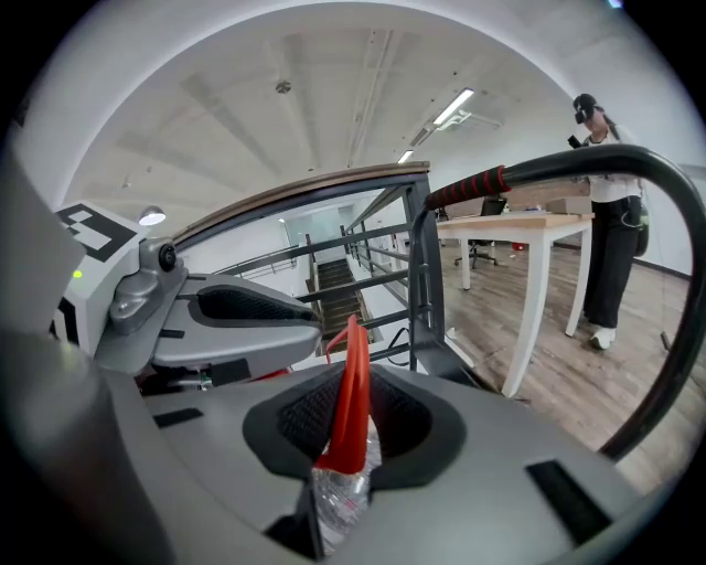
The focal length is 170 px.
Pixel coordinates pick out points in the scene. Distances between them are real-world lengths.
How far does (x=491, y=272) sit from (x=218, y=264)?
316.35 inches

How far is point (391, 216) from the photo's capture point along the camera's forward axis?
19.592 feet

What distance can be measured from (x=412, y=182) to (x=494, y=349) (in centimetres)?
107.3

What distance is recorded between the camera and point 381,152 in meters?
4.829

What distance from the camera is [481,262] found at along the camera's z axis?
2.508 meters

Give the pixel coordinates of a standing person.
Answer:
(605, 220)

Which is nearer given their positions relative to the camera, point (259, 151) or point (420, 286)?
point (420, 286)

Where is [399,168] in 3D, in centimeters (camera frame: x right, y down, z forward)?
(17.3, -43.2, 54.5)

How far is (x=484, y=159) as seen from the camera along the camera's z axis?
9.936ft

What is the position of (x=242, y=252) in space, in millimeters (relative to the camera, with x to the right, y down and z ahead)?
(-4424, -1202, 5799)

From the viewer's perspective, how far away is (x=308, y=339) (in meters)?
0.110

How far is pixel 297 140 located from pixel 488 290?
5.258 meters

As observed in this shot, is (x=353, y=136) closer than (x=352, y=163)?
Yes

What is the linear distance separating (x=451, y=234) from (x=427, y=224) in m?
0.220

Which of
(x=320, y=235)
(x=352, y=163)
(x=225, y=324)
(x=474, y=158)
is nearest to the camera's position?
(x=225, y=324)

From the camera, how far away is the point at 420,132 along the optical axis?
2964 mm

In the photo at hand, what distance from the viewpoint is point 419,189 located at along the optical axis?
58.4 centimetres

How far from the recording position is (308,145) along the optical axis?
3.822m
